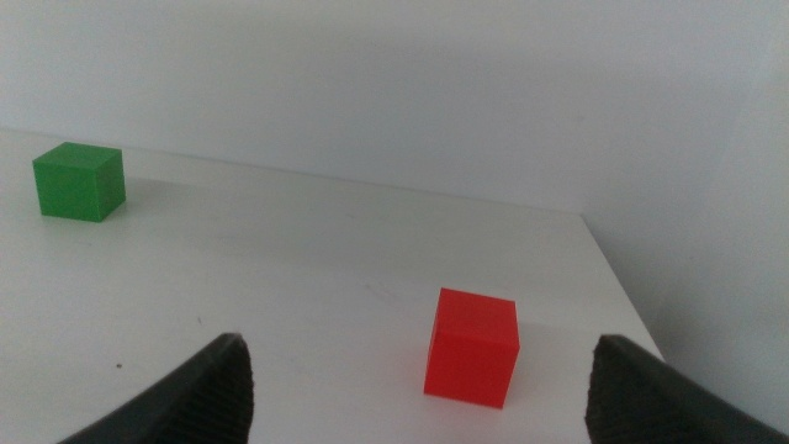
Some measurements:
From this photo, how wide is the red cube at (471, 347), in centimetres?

5.1 centimetres

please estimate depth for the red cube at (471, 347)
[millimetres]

327 millimetres

